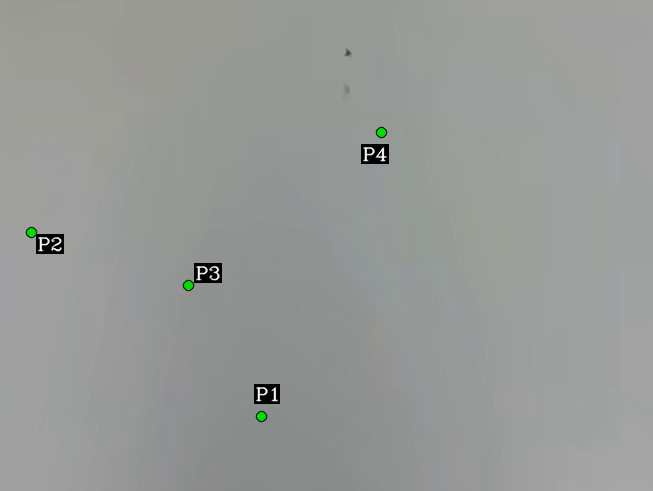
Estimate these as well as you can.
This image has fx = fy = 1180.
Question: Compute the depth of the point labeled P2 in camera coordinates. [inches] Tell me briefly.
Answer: The point labeled P2 is at a depth of 21.1 inches.

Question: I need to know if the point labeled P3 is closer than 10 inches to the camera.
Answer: Nope

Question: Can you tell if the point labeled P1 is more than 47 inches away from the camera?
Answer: Nope

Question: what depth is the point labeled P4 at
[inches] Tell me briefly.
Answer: The camera is separated from the point labeled P4 by 21.6 inches.

